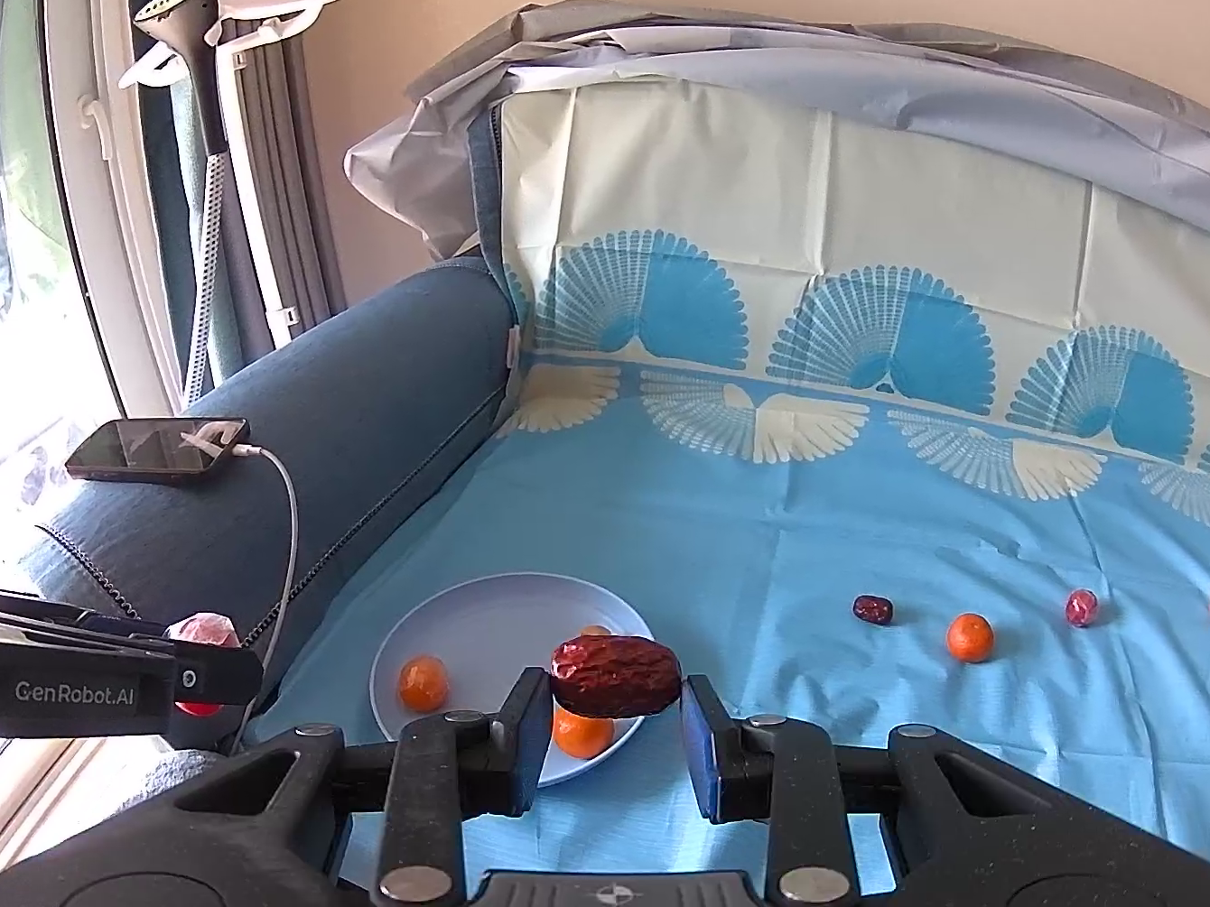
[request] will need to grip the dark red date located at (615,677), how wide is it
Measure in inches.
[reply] About 0.7 inches across.
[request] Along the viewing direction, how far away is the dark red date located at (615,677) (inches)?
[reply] Somewhere near 5.5 inches.
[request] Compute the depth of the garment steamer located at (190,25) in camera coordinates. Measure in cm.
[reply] Roughly 56.5 centimetres from the viewpoint.
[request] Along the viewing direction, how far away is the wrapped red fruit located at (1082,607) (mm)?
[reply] 467 millimetres, roughly.
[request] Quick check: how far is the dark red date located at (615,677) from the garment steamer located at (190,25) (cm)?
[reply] The distance is about 99.3 centimetres.
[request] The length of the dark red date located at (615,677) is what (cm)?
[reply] It measures roughly 2.7 centimetres.
